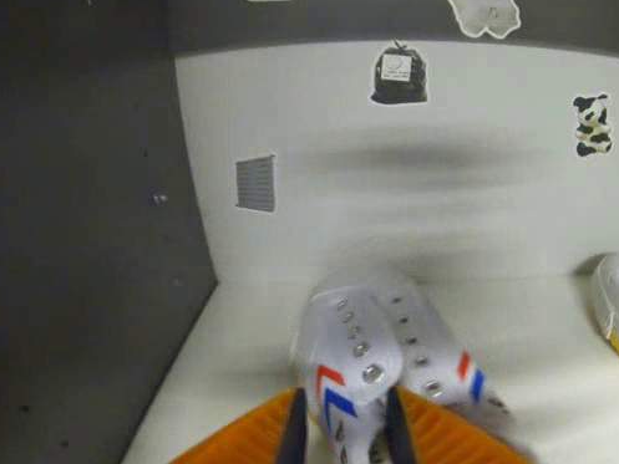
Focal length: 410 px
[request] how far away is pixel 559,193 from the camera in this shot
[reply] about 0.234 meters
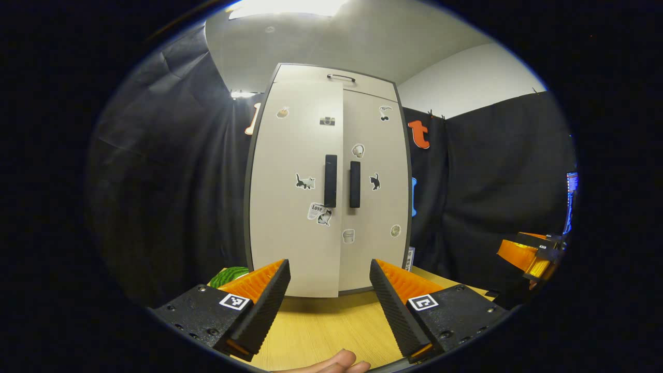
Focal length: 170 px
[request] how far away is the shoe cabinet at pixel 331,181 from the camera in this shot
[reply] about 0.392 meters
